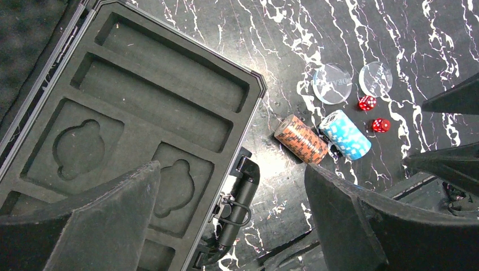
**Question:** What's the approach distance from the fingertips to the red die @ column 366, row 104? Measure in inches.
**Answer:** approximately 7.8 in

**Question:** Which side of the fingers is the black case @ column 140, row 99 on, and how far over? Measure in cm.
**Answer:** left 10.7 cm

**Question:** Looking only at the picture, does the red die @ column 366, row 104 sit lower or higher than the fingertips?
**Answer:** higher

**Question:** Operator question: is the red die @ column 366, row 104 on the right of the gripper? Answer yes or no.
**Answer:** yes

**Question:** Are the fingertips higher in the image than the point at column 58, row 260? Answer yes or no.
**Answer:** yes

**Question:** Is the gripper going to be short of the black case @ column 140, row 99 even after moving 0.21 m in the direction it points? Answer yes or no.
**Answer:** no

